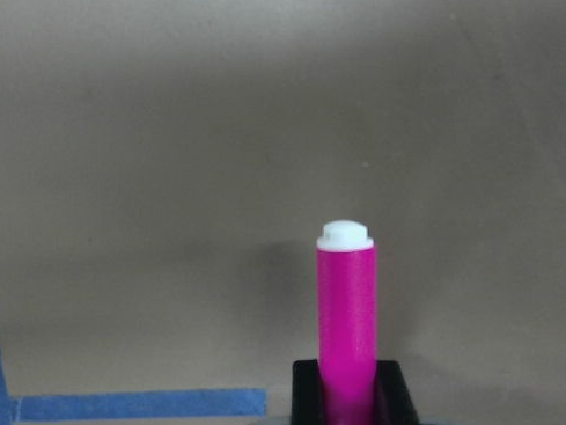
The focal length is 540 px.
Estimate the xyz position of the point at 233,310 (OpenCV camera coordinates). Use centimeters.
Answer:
(-1.7, 3.3, 18.1)

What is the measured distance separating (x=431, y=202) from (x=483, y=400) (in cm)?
6.6

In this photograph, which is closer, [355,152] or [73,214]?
[355,152]

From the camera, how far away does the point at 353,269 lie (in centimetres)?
14.1

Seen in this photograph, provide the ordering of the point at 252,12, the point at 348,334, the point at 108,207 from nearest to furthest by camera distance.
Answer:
the point at 348,334 → the point at 252,12 → the point at 108,207

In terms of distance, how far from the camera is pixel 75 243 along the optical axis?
7.42 inches

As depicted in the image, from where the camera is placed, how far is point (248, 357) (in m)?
0.183

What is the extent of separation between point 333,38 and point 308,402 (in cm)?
10.3

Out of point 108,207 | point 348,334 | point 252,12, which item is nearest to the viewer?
point 348,334

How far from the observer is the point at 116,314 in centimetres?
19.0

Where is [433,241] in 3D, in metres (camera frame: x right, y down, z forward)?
(0.046, 0.009, 0.164)

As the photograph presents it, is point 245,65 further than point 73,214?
No

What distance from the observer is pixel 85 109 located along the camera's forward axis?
17.9 cm

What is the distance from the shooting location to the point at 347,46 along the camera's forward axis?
159mm

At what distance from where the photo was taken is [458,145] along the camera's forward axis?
6.20 inches

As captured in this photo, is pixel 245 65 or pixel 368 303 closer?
pixel 368 303

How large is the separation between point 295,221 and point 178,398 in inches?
3.03

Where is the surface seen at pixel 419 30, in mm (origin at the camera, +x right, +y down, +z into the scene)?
(40, -53, 154)

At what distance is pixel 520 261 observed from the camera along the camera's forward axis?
160 mm

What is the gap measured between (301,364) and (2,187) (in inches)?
4.76

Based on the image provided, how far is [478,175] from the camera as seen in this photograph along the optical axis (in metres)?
0.158

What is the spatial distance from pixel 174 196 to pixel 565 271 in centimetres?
12.4

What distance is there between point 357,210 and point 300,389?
0.057 meters
